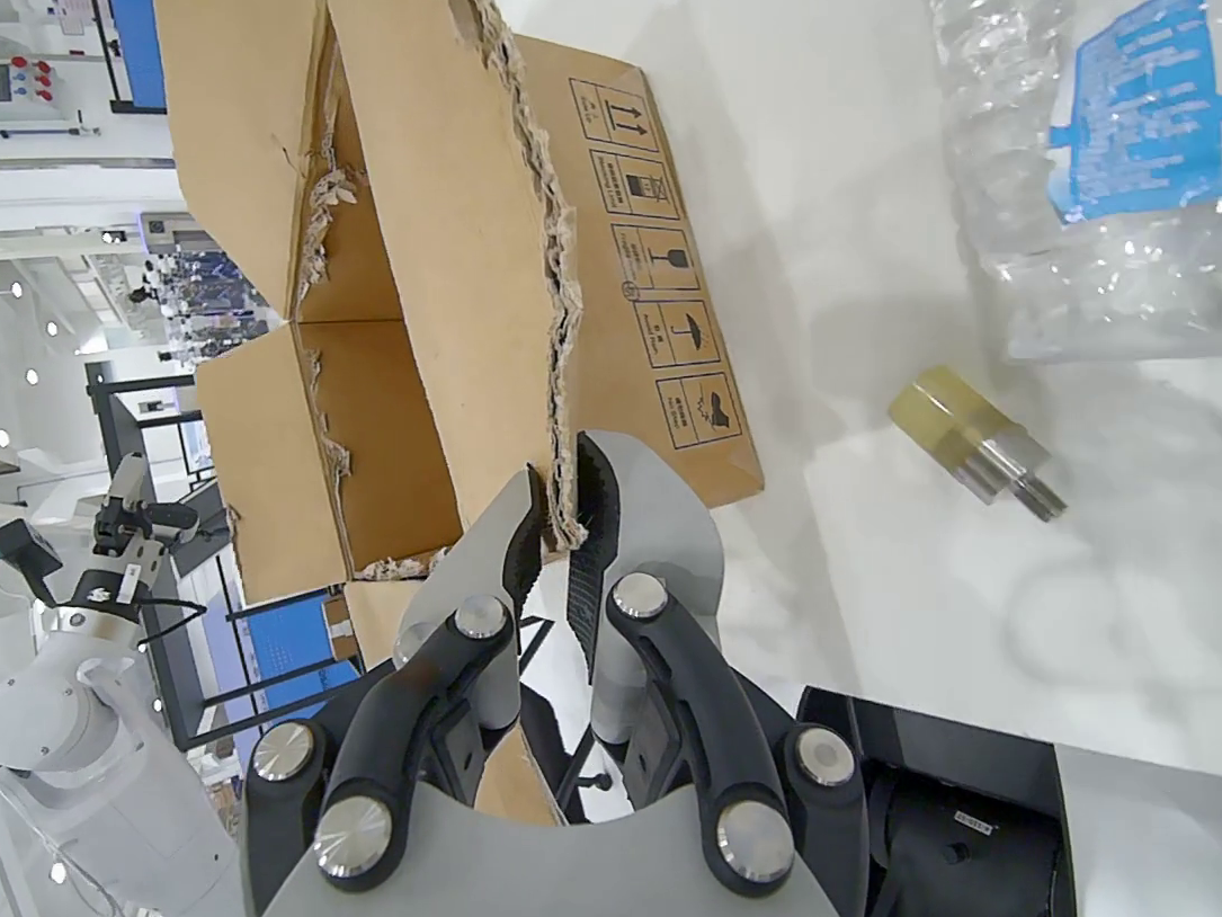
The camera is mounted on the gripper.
### If you measured the small metal-tipped cylinder with a tape, what would you get along its longest side (inches)? Just the number.
2.4

### For the small metal-tipped cylinder, is its width over 2 in?
no

### dist the white table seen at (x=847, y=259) to the small metal-tipped cylinder seen at (x=970, y=453) (inches)? Just the number.
3.6

### Farther one, the white table or the small metal-tipped cylinder?
white table

